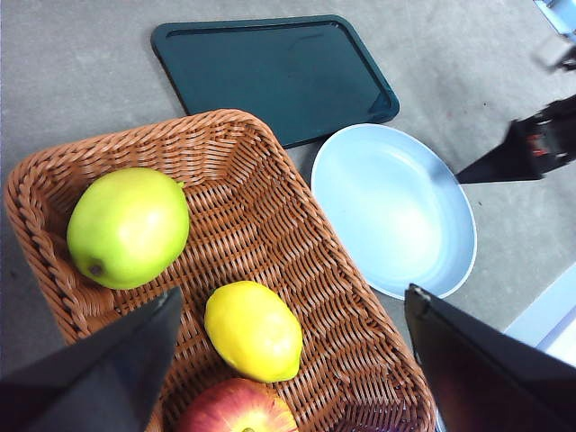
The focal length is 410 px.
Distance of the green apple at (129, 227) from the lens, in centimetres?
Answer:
approx. 25.0 centimetres
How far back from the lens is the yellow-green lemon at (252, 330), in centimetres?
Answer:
approx. 26.6 centimetres
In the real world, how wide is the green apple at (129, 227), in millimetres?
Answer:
approx. 72 millimetres
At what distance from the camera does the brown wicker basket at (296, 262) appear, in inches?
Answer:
approx. 13.5 inches
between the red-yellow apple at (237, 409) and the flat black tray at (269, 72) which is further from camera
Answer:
the flat black tray
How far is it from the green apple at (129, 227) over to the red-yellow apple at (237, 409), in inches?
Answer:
approx. 5.1 inches
